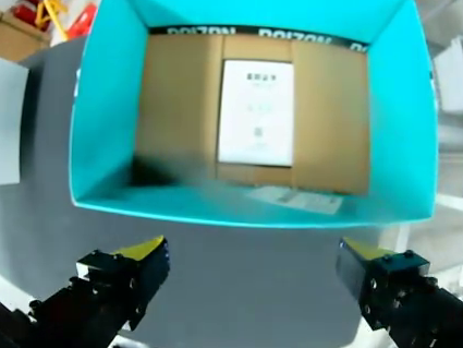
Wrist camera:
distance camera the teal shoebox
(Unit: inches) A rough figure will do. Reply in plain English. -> Depth: 9 inches.
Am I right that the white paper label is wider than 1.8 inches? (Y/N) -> Y
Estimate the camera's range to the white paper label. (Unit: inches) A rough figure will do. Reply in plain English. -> I'd estimate 14 inches.
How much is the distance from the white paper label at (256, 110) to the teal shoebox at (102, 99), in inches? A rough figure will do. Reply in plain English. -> 9 inches
